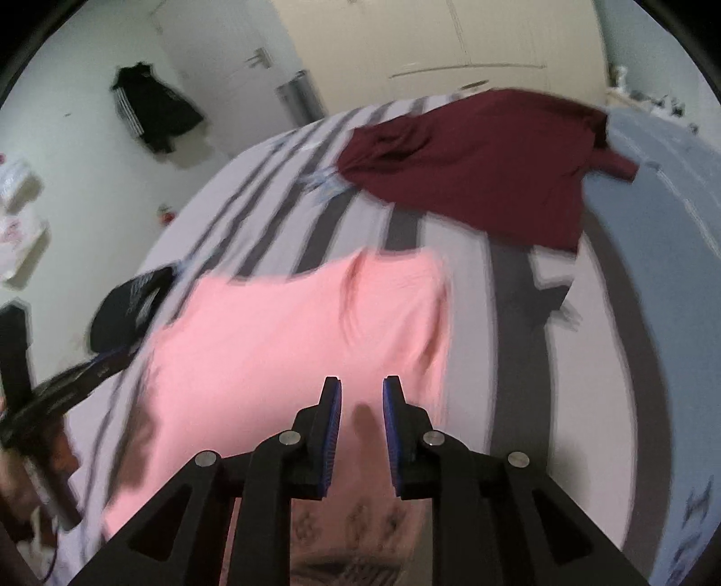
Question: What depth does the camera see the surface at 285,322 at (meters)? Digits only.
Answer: 0.239

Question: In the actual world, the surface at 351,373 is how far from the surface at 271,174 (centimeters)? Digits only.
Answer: 53.2

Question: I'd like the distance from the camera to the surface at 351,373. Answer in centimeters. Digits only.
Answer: 18.7

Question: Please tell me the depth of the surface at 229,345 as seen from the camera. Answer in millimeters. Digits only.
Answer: 248

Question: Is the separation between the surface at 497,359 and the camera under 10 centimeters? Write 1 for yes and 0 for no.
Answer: 0

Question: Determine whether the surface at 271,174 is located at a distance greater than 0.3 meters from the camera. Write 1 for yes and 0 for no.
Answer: 1

